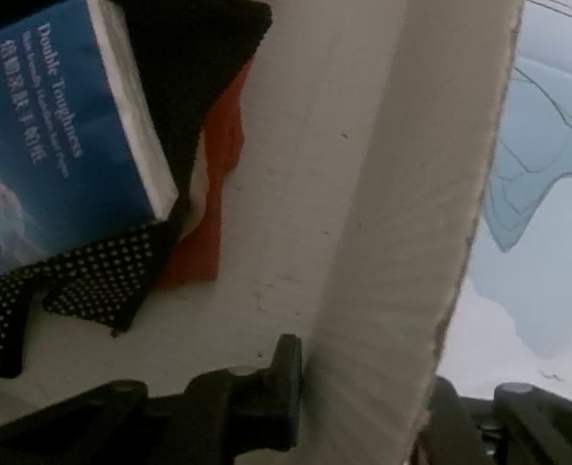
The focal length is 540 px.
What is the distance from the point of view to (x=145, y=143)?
10.6 centimetres

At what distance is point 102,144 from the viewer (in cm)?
10.2

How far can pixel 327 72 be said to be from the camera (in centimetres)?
18.4

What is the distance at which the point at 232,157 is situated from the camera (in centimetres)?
17.0

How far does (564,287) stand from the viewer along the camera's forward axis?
0.18 metres

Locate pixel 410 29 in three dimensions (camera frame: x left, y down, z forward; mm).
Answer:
(-42, -69, 171)

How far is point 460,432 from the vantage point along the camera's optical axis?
2.86 inches

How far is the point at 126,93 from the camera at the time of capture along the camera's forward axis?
102 millimetres

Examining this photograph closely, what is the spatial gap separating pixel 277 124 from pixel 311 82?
0.02 metres

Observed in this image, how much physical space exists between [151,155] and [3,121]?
3.3 centimetres

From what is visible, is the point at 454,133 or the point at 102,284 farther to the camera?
the point at 102,284

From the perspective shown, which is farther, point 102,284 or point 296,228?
point 296,228

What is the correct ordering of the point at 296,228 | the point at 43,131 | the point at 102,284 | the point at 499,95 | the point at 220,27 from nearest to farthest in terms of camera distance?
the point at 499,95 < the point at 43,131 < the point at 220,27 < the point at 102,284 < the point at 296,228

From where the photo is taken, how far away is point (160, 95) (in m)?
0.13

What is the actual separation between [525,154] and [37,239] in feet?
0.55

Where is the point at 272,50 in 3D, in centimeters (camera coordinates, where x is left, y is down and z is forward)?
(0.5, -6.5, 18.5)

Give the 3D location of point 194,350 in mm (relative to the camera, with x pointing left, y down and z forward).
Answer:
(29, 37, 166)

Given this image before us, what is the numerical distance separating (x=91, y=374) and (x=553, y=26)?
0.736 feet

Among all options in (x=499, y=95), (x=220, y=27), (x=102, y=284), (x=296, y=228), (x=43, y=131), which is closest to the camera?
(x=499, y=95)

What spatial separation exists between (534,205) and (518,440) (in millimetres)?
130

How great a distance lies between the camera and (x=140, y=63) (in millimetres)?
121

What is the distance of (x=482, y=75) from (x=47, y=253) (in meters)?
0.09

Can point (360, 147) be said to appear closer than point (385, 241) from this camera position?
No
